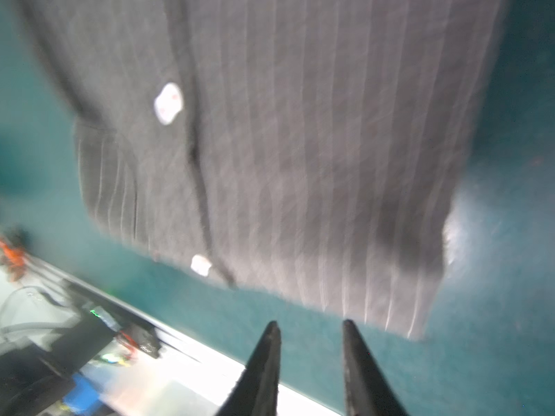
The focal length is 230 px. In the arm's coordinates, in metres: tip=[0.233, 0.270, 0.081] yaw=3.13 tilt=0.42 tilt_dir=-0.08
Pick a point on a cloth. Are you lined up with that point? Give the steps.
Cloth: pixel (298, 175)
Spot straight below the gripper: (329, 274)
Offset right in the image ≈ -0.018 m
Offset up in the image ≈ 0.050 m
Image right, in the arm's axes = (cos(yaw), sin(yaw)) = (cos(3.13), sin(3.13)) = (-1.000, 0.012)
Image up, in the arm's axes = (-sin(yaw), cos(yaw)) = (-0.012, -1.000)
Move = offset right × image right + offset up × image up = -0.018 × (-1.000, 0.012) + 0.050 × (-0.012, -1.000) = (0.017, -0.050) m
New position = tip + move = (0.233, 0.270) + (0.017, -0.050) = (0.250, 0.220) m
Distance to move = √(0.017² + (-0.050)²) = 0.053 m
Lined up (within 0.02 m)? 0.053 ≥ 0.02, so no
